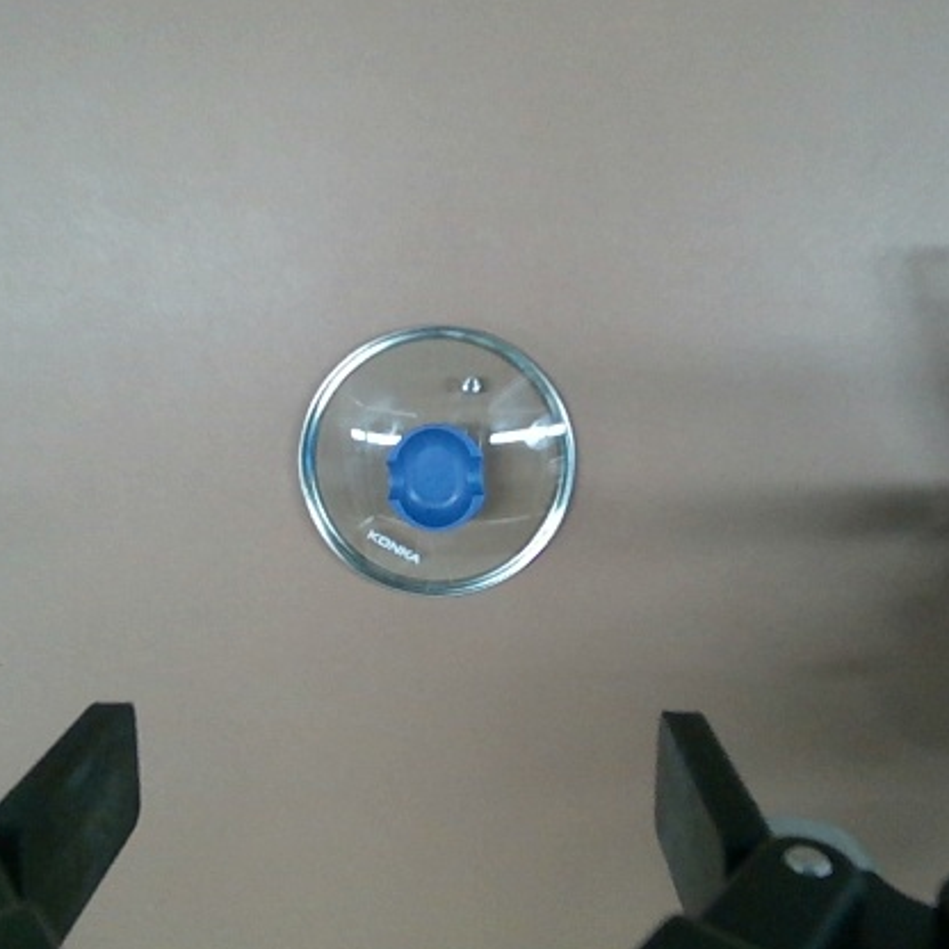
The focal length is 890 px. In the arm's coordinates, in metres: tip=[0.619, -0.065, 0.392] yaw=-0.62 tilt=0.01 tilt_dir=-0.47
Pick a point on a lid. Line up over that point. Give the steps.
Lid: at (441, 461)
Spot straight below the gripper: (428, 485)
Gap right in the image ~ 0.007 m
Gap up in the image ~ 0.012 m
Image right, in the arm's axes = (cos(yaw), sin(yaw)) = (cos(-0.62), sin(-0.62)) = (0.814, -0.581)
Image up, in the arm's axes = (-sin(yaw), cos(yaw)) = (0.581, 0.814)
Move = gap right * image right + gap up * image up = 0.007 * (0.814, -0.581) + 0.012 * (0.581, 0.814) = (0.013, 0.006) m
Goal = tip + move = (0.619, -0.065) + (0.013, 0.006) = (0.632, -0.059) m
Distance to move = sqrt(0.013**2 + 0.006**2) = 0.014 m
Lined up before moving (within 0.02 m)? 0.014 < 0.02, so yes
